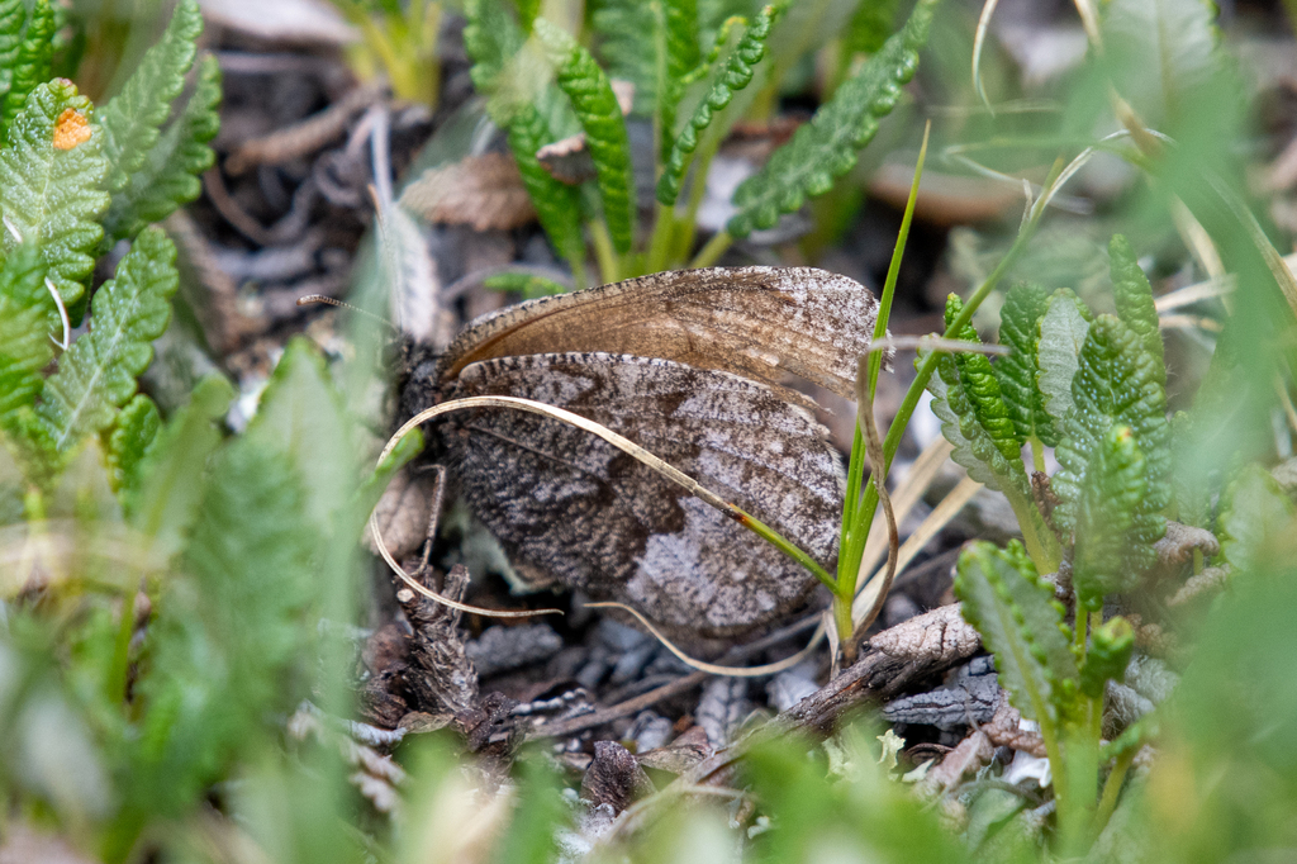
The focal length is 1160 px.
- distance from the piece of bark at column 438, row 650 to the camouflaged brown butterfly at column 674, row 412: 2.3 centimeters
- depth order the serrated green leaf at column 224, row 632 vs the camouflaged brown butterfly at column 674, row 412 - farther: The camouflaged brown butterfly
- the camouflaged brown butterfly at column 674, row 412 width (real): 2.5 centimeters
